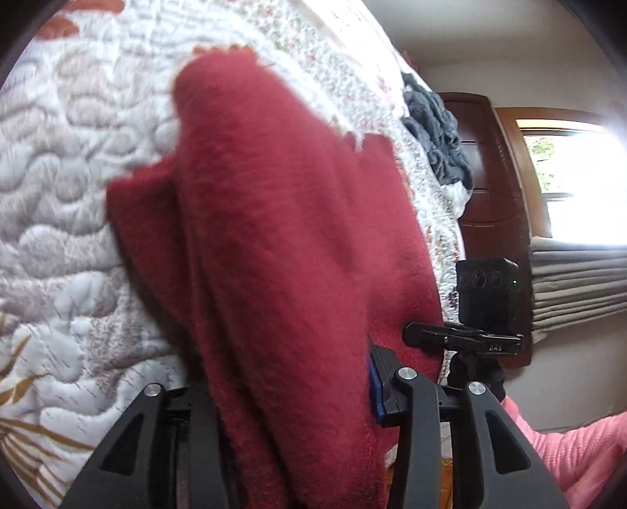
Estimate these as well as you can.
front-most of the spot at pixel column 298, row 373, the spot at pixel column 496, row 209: the spot at pixel column 298, row 373
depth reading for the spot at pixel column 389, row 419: 0.07 metres
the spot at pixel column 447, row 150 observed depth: 0.83 metres
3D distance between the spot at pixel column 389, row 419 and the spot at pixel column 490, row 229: 1.39 metres
